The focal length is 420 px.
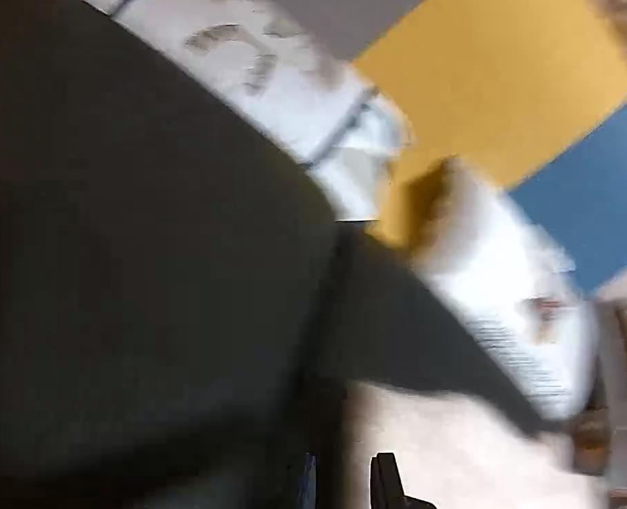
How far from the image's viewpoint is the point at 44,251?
15.0cm

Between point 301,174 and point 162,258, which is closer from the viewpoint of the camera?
point 162,258

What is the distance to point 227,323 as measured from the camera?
0.189 meters

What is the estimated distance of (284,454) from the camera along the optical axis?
170mm

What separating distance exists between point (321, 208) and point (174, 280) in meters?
0.124

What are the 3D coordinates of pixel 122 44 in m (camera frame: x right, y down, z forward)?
(-0.128, -0.150, 0.240)

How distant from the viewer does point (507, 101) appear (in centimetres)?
69.1

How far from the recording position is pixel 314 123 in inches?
19.85

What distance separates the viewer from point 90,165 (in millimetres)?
184

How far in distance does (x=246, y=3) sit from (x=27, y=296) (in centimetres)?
54.5

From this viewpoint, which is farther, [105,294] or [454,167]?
[454,167]

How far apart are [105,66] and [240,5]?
377mm

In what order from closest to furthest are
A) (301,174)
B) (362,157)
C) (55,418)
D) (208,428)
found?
(55,418), (208,428), (301,174), (362,157)

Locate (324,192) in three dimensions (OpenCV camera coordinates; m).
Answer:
(0.007, -0.044, 0.293)

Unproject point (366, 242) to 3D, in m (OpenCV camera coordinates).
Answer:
(0.037, -0.008, 0.293)

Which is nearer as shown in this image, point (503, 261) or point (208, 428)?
point (208, 428)

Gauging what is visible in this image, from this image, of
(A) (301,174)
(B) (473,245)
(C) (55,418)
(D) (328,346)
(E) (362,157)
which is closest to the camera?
(C) (55,418)

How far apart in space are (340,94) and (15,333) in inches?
20.32

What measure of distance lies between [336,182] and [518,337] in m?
0.415

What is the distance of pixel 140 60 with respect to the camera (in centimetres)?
24.3

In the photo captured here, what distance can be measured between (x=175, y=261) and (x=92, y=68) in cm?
14.2

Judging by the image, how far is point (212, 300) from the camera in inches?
7.47

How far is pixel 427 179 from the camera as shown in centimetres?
79.6
